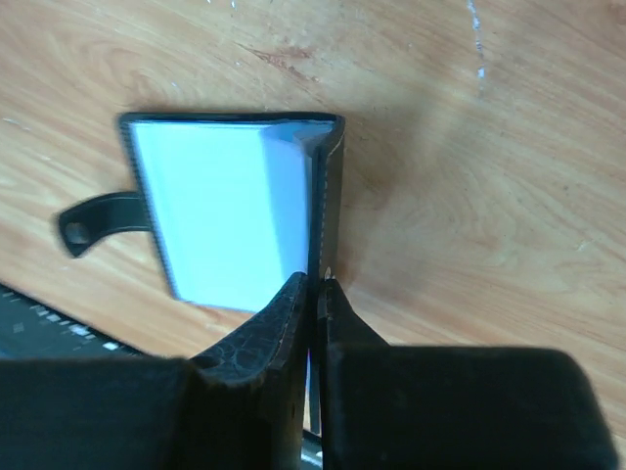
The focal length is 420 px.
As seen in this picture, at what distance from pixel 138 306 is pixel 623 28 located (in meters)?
0.260

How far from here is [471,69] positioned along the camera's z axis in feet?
0.475

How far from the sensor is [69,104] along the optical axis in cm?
19.5

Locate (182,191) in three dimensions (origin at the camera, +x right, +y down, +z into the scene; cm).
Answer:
(-5.8, -1.9, 18.9)

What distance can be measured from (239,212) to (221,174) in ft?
0.062

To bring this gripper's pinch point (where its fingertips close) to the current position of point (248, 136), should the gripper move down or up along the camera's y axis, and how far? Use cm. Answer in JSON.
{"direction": "up", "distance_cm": 5.6}

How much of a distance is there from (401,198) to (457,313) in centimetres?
6.5

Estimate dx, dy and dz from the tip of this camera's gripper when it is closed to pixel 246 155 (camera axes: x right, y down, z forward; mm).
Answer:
(-27, -50, 23)

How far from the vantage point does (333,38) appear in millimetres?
152

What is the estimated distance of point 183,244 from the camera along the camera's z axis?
205 millimetres

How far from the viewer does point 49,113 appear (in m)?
0.201

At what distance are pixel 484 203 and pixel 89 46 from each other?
0.580 ft

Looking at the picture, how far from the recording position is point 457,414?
3.1cm

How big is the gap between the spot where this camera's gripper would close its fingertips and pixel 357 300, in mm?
63

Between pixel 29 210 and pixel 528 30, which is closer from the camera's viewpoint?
pixel 528 30

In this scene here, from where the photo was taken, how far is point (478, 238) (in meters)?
0.175

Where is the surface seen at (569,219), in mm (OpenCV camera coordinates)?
(102, -6, 161)

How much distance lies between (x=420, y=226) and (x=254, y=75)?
92 millimetres

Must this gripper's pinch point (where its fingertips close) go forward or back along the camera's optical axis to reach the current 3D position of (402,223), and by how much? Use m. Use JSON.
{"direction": "forward", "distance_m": 0.031}

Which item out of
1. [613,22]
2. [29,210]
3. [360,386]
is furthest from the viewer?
[29,210]

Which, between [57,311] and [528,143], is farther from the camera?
[57,311]

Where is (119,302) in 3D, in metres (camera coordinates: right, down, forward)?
(-0.114, 0.040, 0.254)

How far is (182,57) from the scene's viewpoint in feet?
0.559

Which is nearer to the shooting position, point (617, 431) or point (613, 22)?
point (613, 22)

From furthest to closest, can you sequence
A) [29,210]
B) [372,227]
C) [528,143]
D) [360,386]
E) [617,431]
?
[29,210] > [617,431] > [372,227] > [528,143] > [360,386]

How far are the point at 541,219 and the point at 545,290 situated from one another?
3.5cm

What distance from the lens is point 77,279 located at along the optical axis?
0.254m
